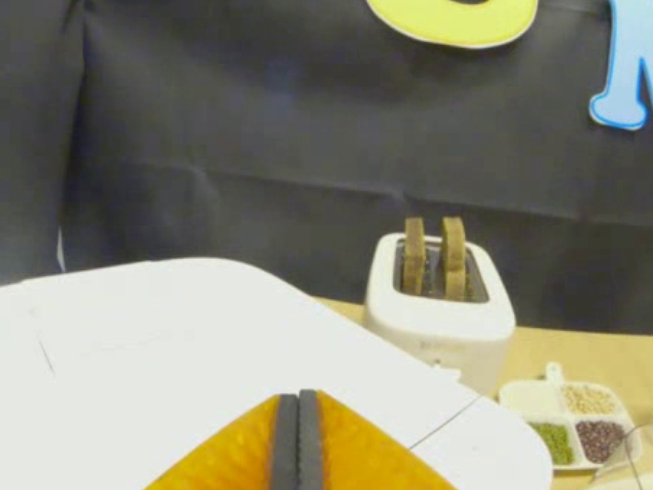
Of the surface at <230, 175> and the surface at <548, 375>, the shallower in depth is the surface at <548, 375>.
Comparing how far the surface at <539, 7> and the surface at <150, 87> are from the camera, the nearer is the surface at <539, 7>.
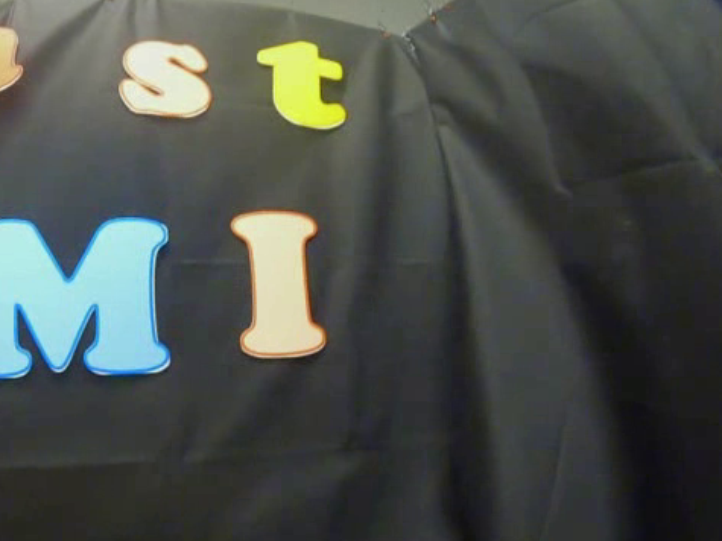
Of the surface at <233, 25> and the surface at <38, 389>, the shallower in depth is the surface at <38, 389>.
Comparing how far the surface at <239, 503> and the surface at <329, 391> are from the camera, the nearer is the surface at <239, 503>.
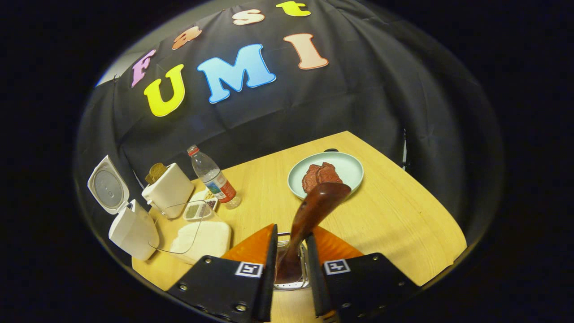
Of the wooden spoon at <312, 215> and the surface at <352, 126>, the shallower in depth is the wooden spoon at <312, 215>.
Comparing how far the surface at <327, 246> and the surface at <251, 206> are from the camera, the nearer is the surface at <327, 246>.
